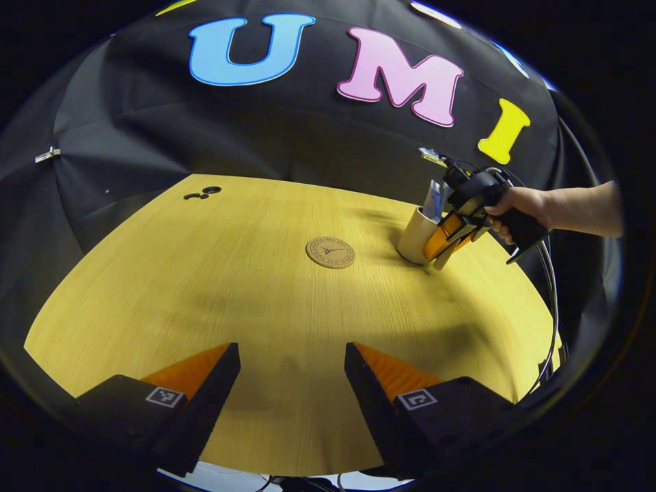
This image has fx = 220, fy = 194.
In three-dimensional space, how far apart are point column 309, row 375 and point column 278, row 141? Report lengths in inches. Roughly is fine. 24 inches
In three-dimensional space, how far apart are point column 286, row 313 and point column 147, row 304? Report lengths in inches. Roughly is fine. 7 inches
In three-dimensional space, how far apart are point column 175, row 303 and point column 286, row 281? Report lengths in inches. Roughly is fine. 6 inches
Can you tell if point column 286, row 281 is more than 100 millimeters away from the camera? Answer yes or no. Yes
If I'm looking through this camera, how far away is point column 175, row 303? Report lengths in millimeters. 216 millimeters
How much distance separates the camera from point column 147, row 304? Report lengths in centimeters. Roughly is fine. 20 centimeters
